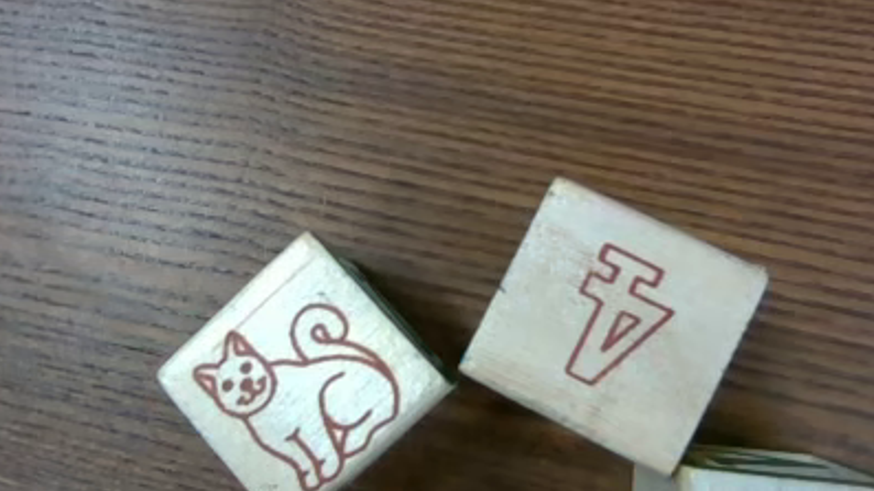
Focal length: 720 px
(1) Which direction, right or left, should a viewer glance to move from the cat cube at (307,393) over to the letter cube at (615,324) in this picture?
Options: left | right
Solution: right
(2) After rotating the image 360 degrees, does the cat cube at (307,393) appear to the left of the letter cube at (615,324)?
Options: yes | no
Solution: yes
